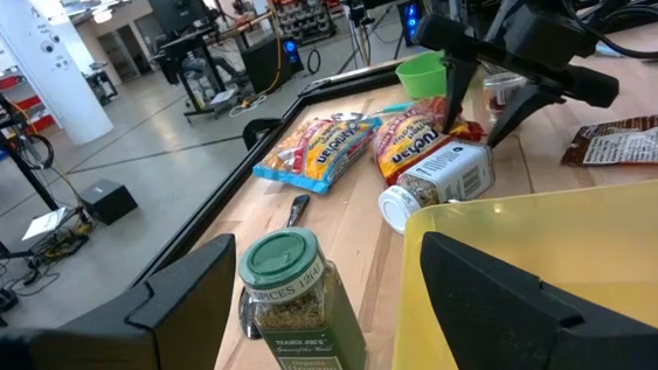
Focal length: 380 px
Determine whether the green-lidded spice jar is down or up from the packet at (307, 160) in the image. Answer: down
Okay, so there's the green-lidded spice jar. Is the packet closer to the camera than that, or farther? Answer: farther
